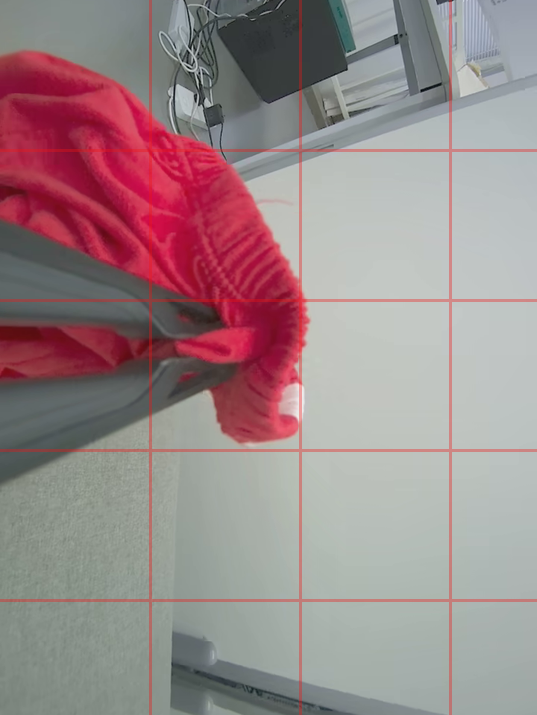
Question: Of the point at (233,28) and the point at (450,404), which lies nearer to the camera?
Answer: The point at (450,404)

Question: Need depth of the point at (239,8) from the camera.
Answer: 1.427m

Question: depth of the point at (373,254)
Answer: 0.686m

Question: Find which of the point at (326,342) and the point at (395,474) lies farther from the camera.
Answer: The point at (326,342)

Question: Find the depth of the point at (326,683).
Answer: 0.559m

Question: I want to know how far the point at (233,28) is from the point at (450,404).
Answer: 1.778m

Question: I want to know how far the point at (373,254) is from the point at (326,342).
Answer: 0.187m

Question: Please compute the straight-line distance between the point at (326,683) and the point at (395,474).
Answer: 0.343m

